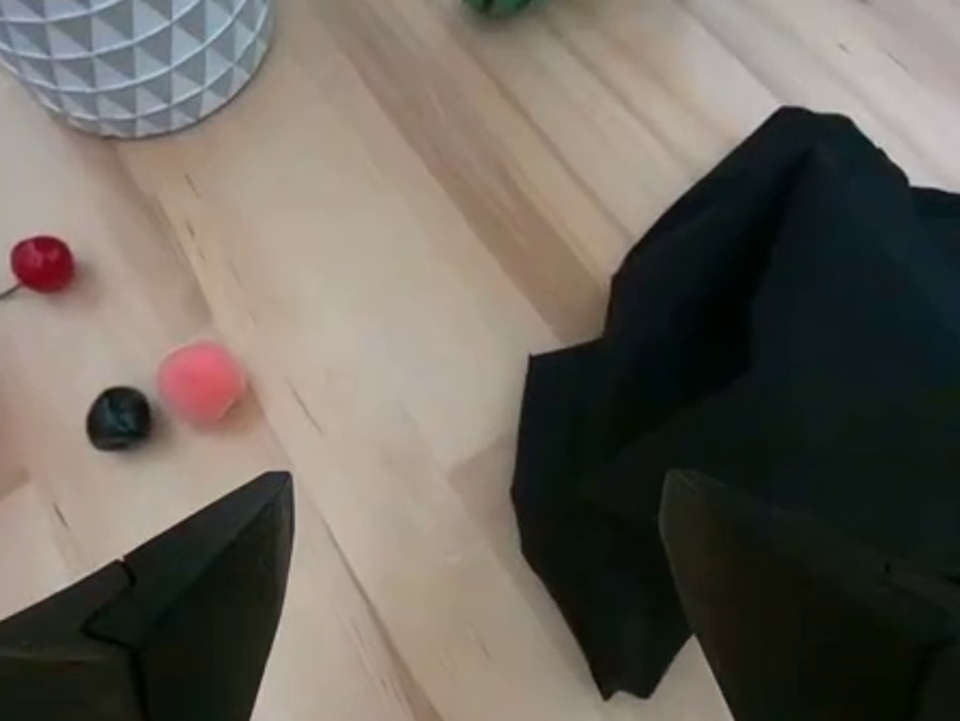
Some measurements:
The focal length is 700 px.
1. I'm about to grab the dark berry at column 119, row 418. How wide is it?
2.3 cm.
2. Of the cherry at column 41, row 261 and the black cloth at column 816, row 356, which sits deeper in the scene?
The cherry.
3. What depth does the camera see the dark berry at column 119, row 418 at?
26.0 cm.
